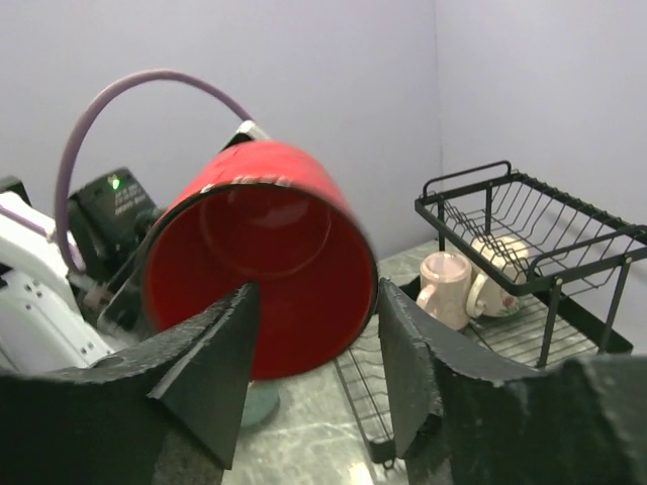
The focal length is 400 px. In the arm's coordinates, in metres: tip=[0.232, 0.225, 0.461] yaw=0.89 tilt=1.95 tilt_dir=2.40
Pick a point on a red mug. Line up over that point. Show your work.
Red mug: pixel (266, 217)
Going straight down, the gripper lands at: (317, 290)
Gap right in the picture ~ -0.029 m
Gap up in the picture ~ 0.068 m
Picture right, in the arm's axes = (cos(yaw), sin(yaw)) = (cos(0.89), sin(0.89)) = (0.629, 0.777)
Picture up, in the arm's axes = (-sin(yaw), cos(yaw)) = (-0.777, 0.629)
Move = gap right * picture right + gap up * picture up = -0.029 * (0.629, 0.777) + 0.068 * (-0.777, 0.629) = (-0.071, 0.020) m
Target = tip + move = (0.232, 0.225) + (-0.071, 0.020) = (0.161, 0.245) m
Length of the move = sqrt((-0.071)**2 + 0.020**2) = 0.074 m
Already lined up (within 0.02 m)? 0.074 >= 0.02, so no
